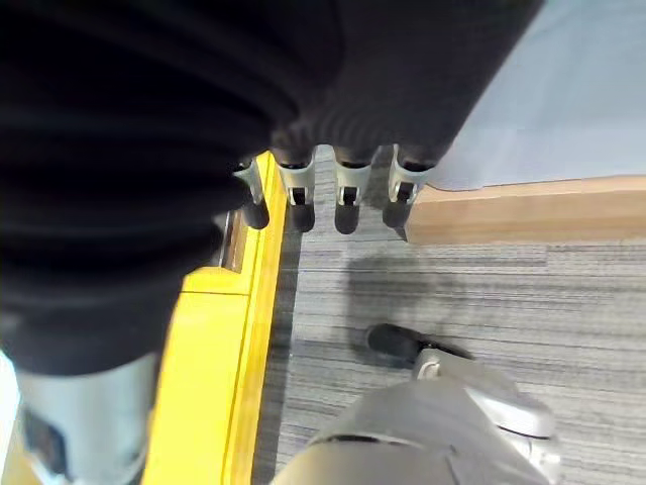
pixel 292,399 depth from viewpoint (centimeters) = 61
further back: pixel 348,337 or pixel 112,109 = pixel 348,337
pixel 306,148 depth value (centimeters) = 10
deeper object, pixel 329,22 vs pixel 347,214 = pixel 347,214
pixel 304,195 range from camera (centimeters) = 15
3D dist pixel 348,337 to pixel 306,148 (centimeters) = 55
Euclidean pixel 304,195–pixel 329,22 (centimeters) = 9
